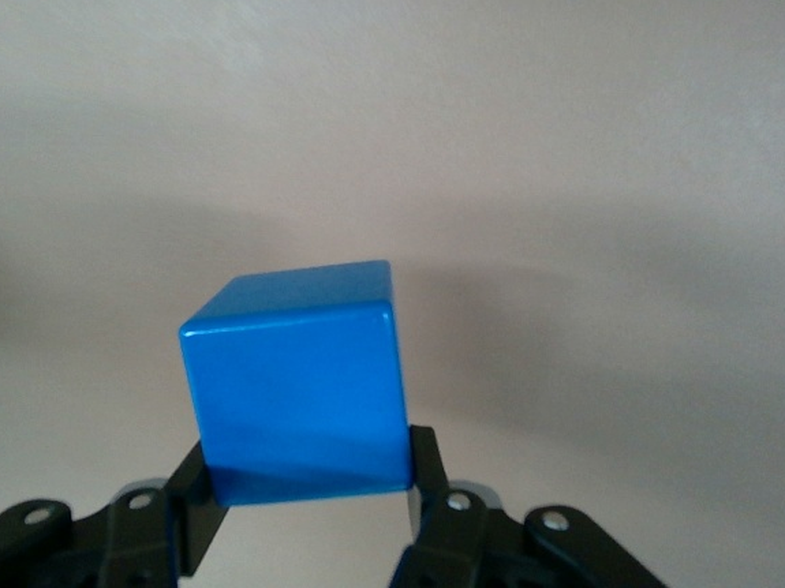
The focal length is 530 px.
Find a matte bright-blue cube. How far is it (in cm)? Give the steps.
Position in the image: (292, 362)
Edge pixels: (193, 397), (401, 374)
Span in the image = sqrt((401 - 193)^2 + (397 - 374)^2) = 209 px
Real span ≈ 5.1 cm
Distance = focal length * real span / span in the image = 530 * 5.1 / 209 = 12.9 cm
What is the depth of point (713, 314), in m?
0.254
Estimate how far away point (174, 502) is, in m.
0.117
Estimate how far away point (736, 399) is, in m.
0.263
